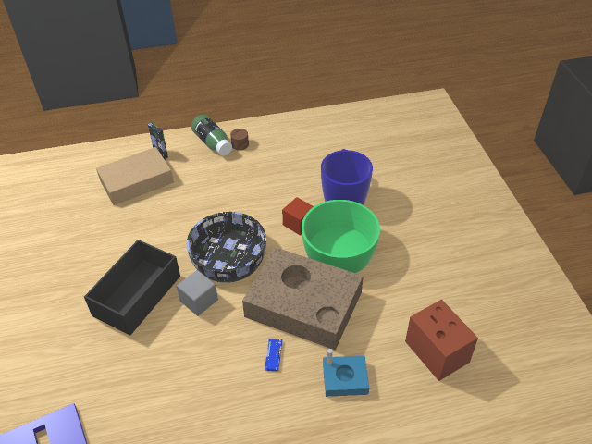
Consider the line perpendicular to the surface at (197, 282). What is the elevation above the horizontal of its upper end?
about 90°
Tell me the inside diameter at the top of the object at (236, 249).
about 13 centimeters
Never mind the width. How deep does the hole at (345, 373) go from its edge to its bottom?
about 1 centimeter
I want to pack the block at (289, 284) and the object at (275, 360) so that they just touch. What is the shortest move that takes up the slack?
about 2 centimeters
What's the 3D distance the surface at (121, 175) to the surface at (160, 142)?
about 10 centimeters
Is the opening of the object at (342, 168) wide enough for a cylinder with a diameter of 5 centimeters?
yes
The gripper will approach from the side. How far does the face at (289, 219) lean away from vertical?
about 1°
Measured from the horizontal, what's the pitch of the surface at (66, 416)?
about 0°
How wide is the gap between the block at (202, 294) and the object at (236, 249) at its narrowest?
about 1 centimeter
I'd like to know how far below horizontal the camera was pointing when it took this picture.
about 47°
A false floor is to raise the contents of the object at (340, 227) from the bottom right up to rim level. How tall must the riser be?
about 6 centimeters
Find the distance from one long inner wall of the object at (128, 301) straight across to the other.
about 7 centimeters
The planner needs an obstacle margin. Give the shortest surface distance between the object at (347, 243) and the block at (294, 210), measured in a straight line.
about 1 centimeter
